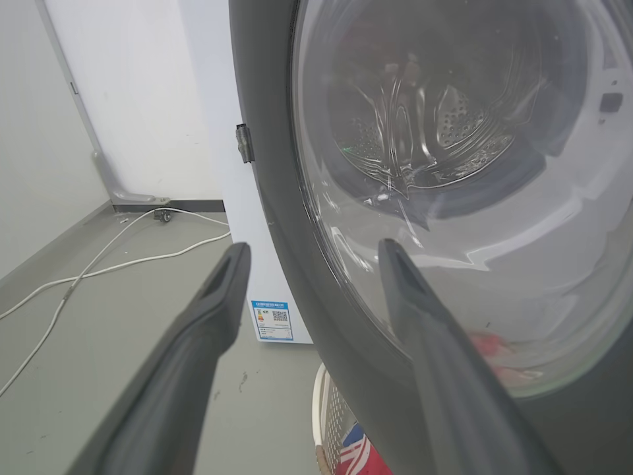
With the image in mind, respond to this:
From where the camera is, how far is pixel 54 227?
98.2 centimetres

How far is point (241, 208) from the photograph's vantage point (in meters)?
0.488

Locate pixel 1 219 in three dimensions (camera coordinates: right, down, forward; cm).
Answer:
(-81.3, -4.7, 82.5)

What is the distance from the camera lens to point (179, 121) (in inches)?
40.80

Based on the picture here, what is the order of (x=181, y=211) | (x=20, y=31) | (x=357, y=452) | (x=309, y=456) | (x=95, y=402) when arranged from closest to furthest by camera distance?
(x=357, y=452) → (x=309, y=456) → (x=95, y=402) → (x=20, y=31) → (x=181, y=211)

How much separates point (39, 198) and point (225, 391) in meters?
0.806

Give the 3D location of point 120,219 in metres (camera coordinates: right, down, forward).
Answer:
(-0.733, -0.068, 1.222)

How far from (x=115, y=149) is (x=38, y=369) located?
2.412 feet

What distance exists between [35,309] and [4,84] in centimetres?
58.7

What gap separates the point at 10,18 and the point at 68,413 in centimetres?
97.1

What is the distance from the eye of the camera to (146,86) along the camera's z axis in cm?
98.4

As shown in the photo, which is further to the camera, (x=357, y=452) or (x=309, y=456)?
(x=309, y=456)

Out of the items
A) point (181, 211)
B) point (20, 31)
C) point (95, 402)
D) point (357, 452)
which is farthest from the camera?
point (181, 211)

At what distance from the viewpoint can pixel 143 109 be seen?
1028 mm

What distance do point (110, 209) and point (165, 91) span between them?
20.11 inches

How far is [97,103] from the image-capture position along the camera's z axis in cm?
103.3

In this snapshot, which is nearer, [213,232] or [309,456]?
[309,456]

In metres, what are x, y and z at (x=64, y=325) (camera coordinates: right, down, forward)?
(-0.621, 0.217, 0.801)

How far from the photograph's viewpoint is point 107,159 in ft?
3.770

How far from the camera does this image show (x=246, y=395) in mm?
609

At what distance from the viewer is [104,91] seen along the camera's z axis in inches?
39.64

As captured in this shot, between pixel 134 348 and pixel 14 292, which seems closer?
pixel 134 348

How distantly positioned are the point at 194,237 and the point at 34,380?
54.6 cm
